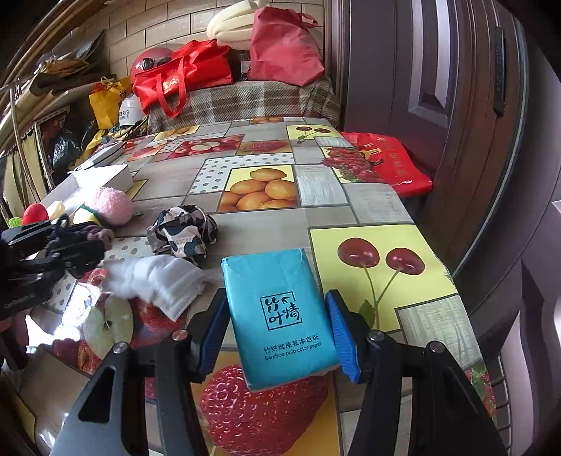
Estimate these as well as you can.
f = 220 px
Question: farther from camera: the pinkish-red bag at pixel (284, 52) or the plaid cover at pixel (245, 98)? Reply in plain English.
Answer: Of the pinkish-red bag at pixel (284, 52) and the plaid cover at pixel (245, 98), the camera is farther from the plaid cover.

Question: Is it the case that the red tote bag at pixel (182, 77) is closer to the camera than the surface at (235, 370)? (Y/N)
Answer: N

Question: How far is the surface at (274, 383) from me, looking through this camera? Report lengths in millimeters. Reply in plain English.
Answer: The depth of the surface at (274, 383) is 82 mm.

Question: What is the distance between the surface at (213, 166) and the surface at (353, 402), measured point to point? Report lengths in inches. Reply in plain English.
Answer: The Euclidean distance from the surface at (213, 166) to the surface at (353, 402) measures 14.7 in.

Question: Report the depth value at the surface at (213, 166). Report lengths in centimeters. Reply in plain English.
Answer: In camera coordinates, the surface at (213, 166) has a depth of 35.0 cm.

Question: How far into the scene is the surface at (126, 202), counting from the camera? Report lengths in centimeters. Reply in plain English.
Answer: The surface at (126, 202) lies at roughly 22.1 cm from the camera.

